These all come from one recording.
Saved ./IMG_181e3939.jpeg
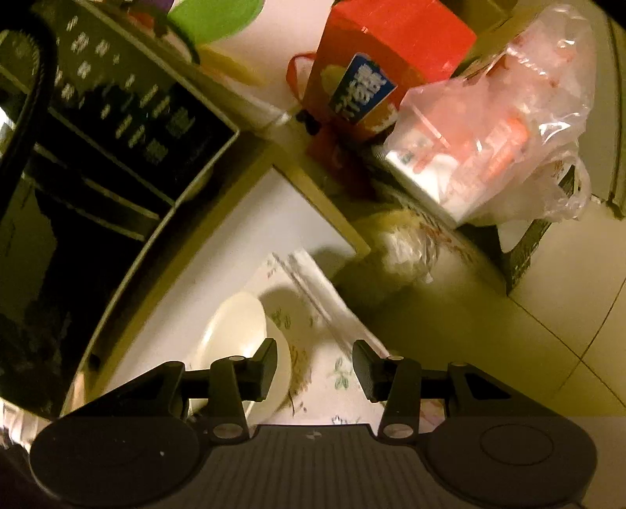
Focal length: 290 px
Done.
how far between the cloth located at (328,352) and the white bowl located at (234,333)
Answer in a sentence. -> A straight line from the cloth located at (328,352) to the white bowl located at (234,333) would be 2.7 inches long.
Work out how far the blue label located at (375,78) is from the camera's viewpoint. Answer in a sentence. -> Relative to the camera, the blue label located at (375,78) sits at a depth of 10.4 inches.
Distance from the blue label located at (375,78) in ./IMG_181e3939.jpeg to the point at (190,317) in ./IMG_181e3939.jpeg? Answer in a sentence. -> The segment joining the point at (190,317) in ./IMG_181e3939.jpeg and the blue label located at (375,78) in ./IMG_181e3939.jpeg has a length of 13.7 inches.
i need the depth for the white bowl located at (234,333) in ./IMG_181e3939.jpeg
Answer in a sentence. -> The camera is separated from the white bowl located at (234,333) in ./IMG_181e3939.jpeg by 7.5 inches.
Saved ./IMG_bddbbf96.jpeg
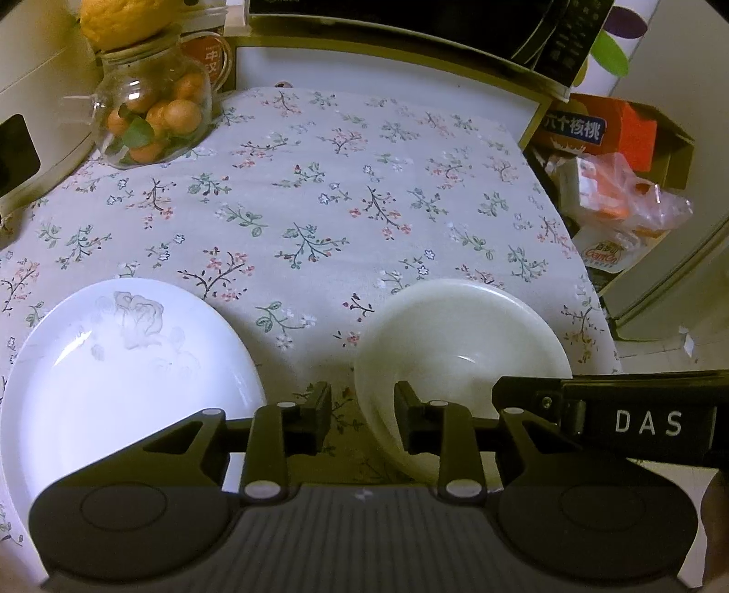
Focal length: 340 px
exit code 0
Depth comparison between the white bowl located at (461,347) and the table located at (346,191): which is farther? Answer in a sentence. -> For the white bowl located at (461,347) versus the table located at (346,191), the deeper object is the table.
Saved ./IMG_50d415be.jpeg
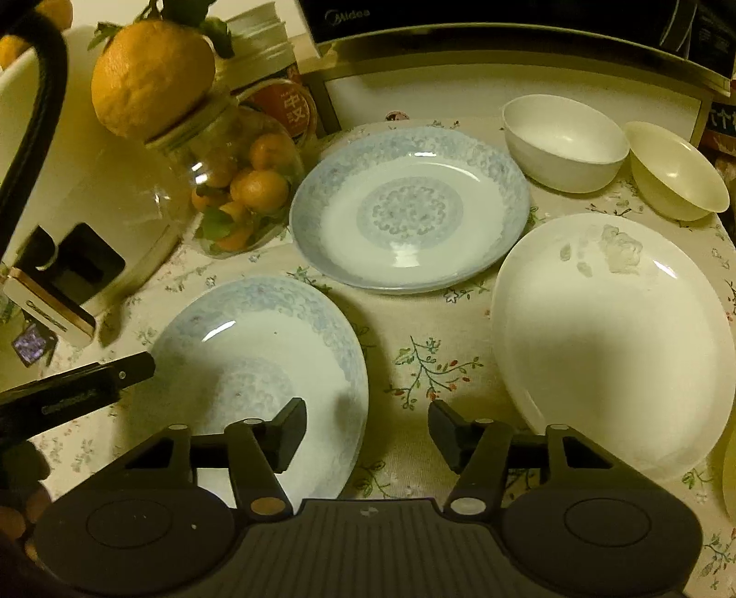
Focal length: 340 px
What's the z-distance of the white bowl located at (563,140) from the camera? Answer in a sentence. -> The depth of the white bowl located at (563,140) is 9.9 inches.
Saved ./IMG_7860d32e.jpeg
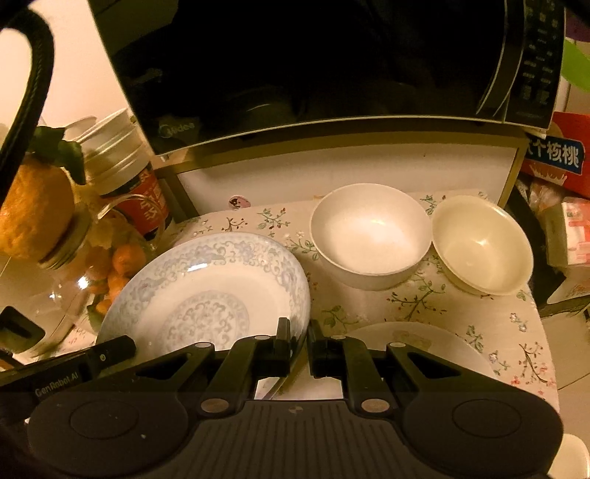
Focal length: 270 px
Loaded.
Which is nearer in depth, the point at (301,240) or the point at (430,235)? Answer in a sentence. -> Of the point at (301,240) and the point at (430,235), the one in front from the camera's view is the point at (430,235).
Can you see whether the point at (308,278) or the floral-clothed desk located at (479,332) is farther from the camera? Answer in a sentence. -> In terms of distance to the camera, between the point at (308,278) and the floral-clothed desk located at (479,332) the larger belongs to the point at (308,278).
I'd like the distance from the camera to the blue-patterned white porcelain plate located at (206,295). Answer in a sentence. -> Relative to the camera, the blue-patterned white porcelain plate located at (206,295) sits at a depth of 7.9 inches.
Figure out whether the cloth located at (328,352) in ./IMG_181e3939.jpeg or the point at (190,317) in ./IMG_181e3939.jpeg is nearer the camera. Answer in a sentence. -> Comparing the point at (190,317) in ./IMG_181e3939.jpeg and the cloth located at (328,352) in ./IMG_181e3939.jpeg, the smaller distance from the camera belongs to the cloth located at (328,352) in ./IMG_181e3939.jpeg.
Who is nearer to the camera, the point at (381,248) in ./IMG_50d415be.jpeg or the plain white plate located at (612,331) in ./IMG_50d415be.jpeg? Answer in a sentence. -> Between the point at (381,248) in ./IMG_50d415be.jpeg and the plain white plate located at (612,331) in ./IMG_50d415be.jpeg, the one more in the foreground is the plain white plate located at (612,331) in ./IMG_50d415be.jpeg.
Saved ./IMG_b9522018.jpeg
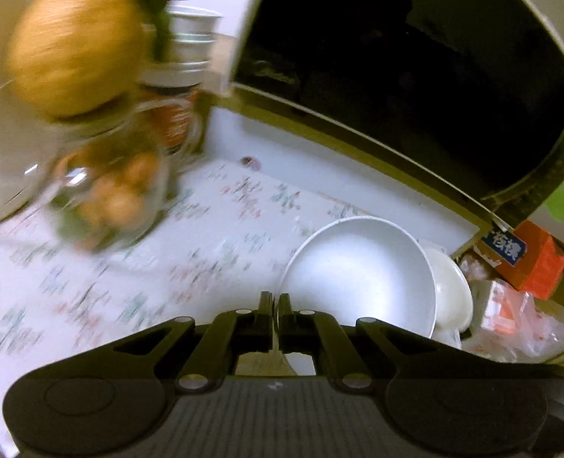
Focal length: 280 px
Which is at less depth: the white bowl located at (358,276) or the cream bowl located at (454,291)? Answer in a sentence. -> Looking at the white bowl located at (358,276) and the cream bowl located at (454,291), what sits nearer the lens is the white bowl.
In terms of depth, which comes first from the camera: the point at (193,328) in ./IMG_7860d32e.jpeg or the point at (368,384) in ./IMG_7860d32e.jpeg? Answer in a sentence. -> Depth-wise, of the point at (193,328) in ./IMG_7860d32e.jpeg and the point at (368,384) in ./IMG_7860d32e.jpeg, the nearer is the point at (368,384) in ./IMG_7860d32e.jpeg.
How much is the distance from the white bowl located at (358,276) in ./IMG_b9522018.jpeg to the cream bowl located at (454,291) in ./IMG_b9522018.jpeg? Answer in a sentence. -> From the white bowl located at (358,276) in ./IMG_b9522018.jpeg to the cream bowl located at (454,291) in ./IMG_b9522018.jpeg it is 9.2 inches.
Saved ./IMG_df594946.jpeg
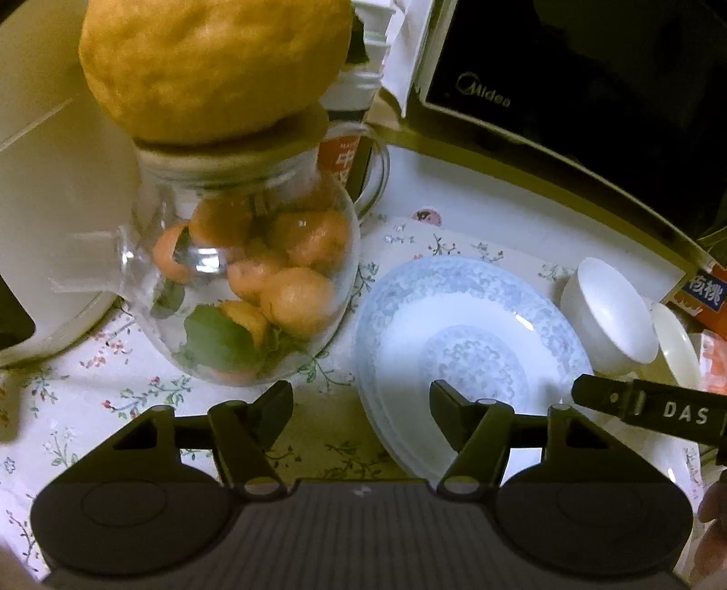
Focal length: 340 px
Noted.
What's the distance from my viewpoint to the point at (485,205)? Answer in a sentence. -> Looking through the camera, the point at (485,205) is about 12.1 inches away.
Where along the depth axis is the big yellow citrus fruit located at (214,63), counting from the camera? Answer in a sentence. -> The scene depth at the big yellow citrus fruit located at (214,63) is 2.4 inches.
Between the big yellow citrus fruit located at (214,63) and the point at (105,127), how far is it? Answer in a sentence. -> Going straight from the point at (105,127) to the big yellow citrus fruit located at (214,63) covers 5.1 inches.
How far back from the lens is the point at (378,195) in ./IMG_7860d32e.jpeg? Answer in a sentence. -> The camera sees the point at (378,195) in ./IMG_7860d32e.jpeg at a depth of 10.7 inches.
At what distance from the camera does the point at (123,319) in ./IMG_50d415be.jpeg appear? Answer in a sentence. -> The estimated depth of the point at (123,319) in ./IMG_50d415be.jpeg from the camera is 11.5 inches.
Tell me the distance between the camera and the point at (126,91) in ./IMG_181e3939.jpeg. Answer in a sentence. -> The range from the camera to the point at (126,91) in ./IMG_181e3939.jpeg is 5.5 inches.
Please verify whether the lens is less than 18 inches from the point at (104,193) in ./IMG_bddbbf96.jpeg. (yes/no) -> Yes.
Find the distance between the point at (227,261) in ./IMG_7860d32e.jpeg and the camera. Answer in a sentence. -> The point at (227,261) in ./IMG_7860d32e.jpeg has a depth from the camera of 8.4 inches.
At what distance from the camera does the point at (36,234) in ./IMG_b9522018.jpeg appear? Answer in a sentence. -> Seen from the camera, the point at (36,234) in ./IMG_b9522018.jpeg lies at a depth of 7.6 inches.
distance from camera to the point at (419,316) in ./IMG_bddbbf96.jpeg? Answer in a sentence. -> The point at (419,316) in ./IMG_bddbbf96.jpeg appears at a camera distance of 7.2 inches.
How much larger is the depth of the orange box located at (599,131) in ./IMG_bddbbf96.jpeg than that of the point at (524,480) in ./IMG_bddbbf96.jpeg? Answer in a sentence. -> The depth gap between the point at (524,480) in ./IMG_bddbbf96.jpeg and the farther orange box located at (599,131) in ./IMG_bddbbf96.jpeg is 16.5 inches.
